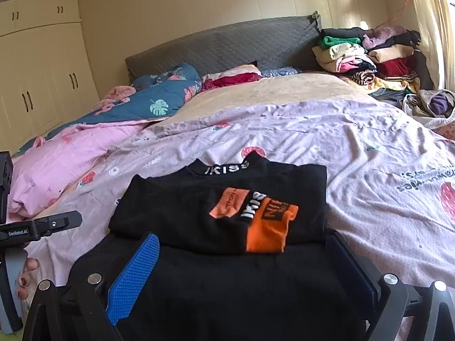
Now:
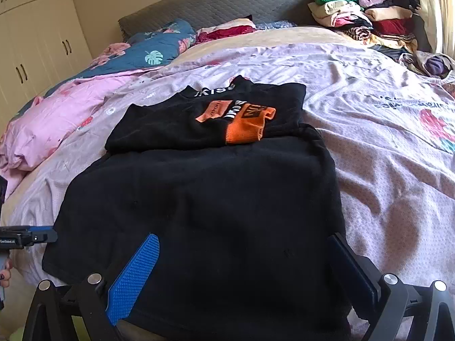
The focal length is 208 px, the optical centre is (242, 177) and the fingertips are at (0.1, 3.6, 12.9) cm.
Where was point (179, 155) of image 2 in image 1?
[193, 260]
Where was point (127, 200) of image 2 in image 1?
[141, 309]
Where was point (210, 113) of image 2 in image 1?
[225, 205]
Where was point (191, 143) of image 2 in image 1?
[206, 247]
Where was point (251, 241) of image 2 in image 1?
out of view
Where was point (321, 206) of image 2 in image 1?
[347, 333]
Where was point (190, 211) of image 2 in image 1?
[213, 336]
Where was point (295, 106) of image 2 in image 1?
[318, 202]
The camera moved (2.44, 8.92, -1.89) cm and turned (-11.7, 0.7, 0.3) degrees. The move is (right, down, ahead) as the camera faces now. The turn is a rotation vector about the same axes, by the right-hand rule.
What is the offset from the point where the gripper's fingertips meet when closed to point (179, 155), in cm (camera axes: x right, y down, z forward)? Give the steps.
In image 1: (193, 260)
Lens distortion: too large to triangulate
Estimated depth ≈ 28.9 cm
Right of the camera ≈ -9.2 cm
Down from the camera ≈ -3.2 cm
From the fingertips = (right, down, depth) - fingertips = (-9.2, -3.2, 28.9) - (0.1, 3.6, 12.9) = (-9.3, -6.8, 16.0) cm
Would closing now pinch that exact spot? no
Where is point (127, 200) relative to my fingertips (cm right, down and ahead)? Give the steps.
In image 1: (141, 309)
Lens distortion: too large to triangulate
Estimated depth ≈ 23.8 cm
Right of the camera ≈ -14.9 cm
Down from the camera ≈ 2.9 cm
From the fingertips = (right, down, depth) - fingertips = (-14.9, 2.9, 23.8) - (0.1, 3.6, 12.9) = (-15.0, -0.7, 10.9) cm
Would closing now pinch that exact spot? no
